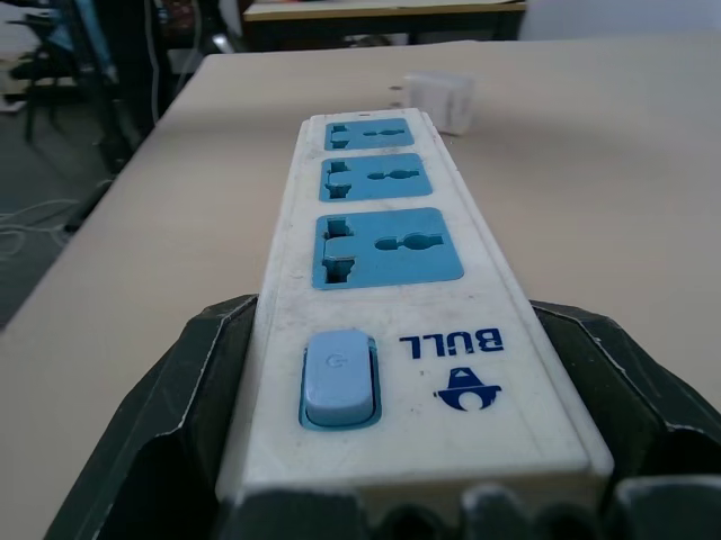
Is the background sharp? No, the background is somewhat blurry.
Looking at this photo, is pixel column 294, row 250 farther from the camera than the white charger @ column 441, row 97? no
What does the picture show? A dark gripper is around a white power strip with blue sockets and a blue switch, above a pale tabletop with a small white object on it.
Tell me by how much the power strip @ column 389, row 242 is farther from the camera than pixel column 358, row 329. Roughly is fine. Depth difference is 3cm.
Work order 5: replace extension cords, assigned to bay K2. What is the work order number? The work order number is 5.
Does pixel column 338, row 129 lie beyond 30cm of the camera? no
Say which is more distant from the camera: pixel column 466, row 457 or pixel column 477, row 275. Pixel column 477, row 275 is the farther one.
